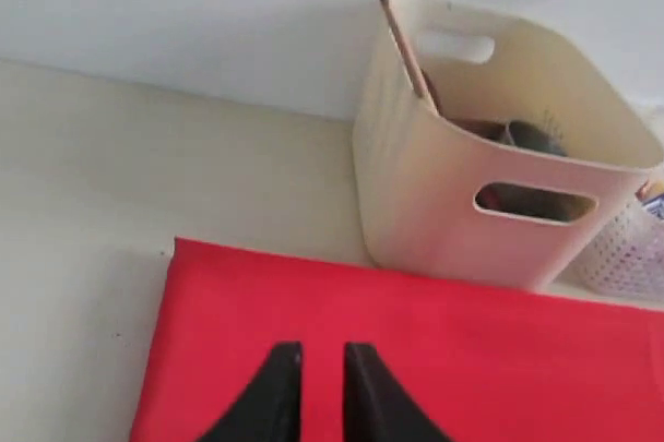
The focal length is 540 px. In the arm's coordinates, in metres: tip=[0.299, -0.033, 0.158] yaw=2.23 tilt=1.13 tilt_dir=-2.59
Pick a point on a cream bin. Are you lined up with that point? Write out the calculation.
Cream bin: pixel (466, 186)
Where the gripper would land, going straight down: below the image
Offset right in the image ≈ 0.108 m
Offset up in the image ≈ 0.191 m
Image right, in the arm's axes = (cos(yaw), sin(yaw)) = (cos(2.23), sin(2.23)) = (-0.612, 0.790)
Image up, in the arm's axes = (-sin(yaw), cos(yaw)) = (-0.790, -0.612)
Move = offset right × image right + offset up × image up = 0.108 × (-0.612, 0.790) + 0.191 × (-0.790, -0.612) = (-0.217, -0.032) m
Target = tip + move = (0.299, -0.033) + (-0.217, -0.032) = (0.082, -0.065) m
Length of the move = √((-0.217)² + (-0.032)²) = 0.219 m
Lined up (within 0.02 m)? 0.219 ≥ 0.02, so no
